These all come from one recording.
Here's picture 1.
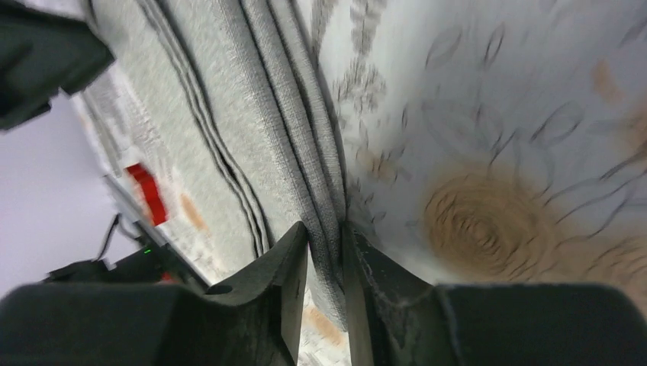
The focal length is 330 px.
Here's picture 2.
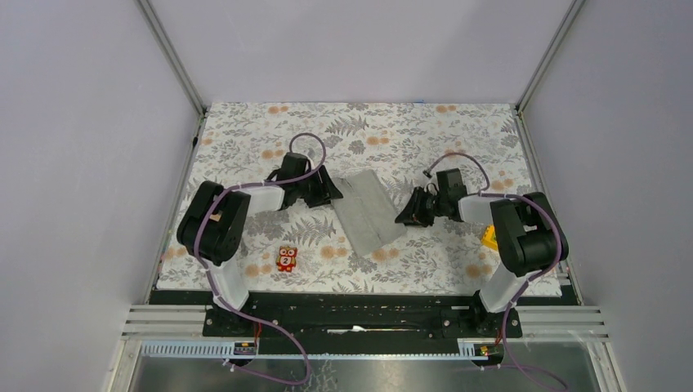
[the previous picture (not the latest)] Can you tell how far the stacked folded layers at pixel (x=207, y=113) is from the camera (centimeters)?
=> 18.4 cm
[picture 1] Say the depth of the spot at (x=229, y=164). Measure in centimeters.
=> 19.0 cm
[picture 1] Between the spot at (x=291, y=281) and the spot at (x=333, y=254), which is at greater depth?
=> the spot at (x=333, y=254)
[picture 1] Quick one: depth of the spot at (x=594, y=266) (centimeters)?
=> 8.3 cm
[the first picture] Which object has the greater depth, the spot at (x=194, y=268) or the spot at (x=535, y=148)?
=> the spot at (x=194, y=268)
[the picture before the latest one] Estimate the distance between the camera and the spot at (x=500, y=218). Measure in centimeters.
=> 9.6 cm
